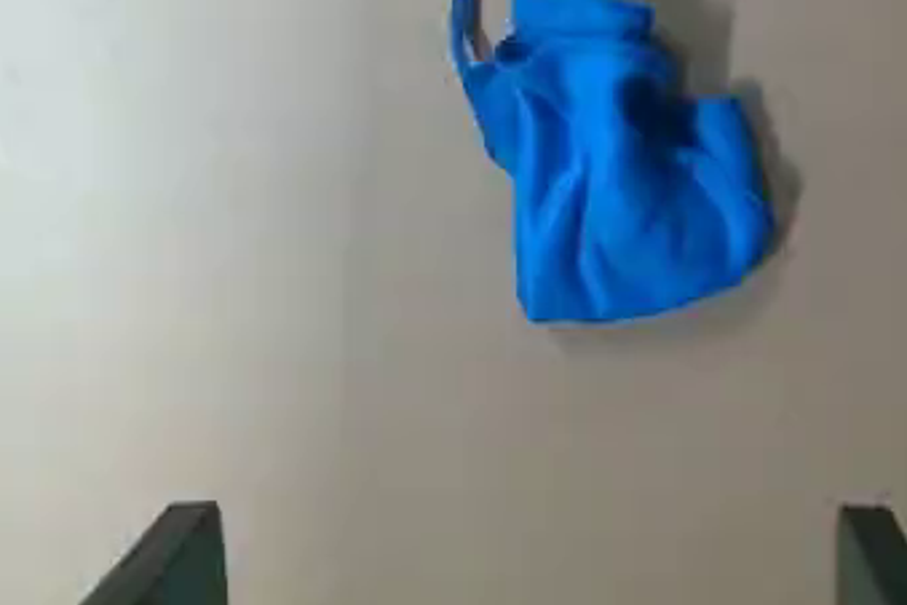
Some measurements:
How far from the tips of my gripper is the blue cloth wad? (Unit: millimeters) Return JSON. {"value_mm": 250}
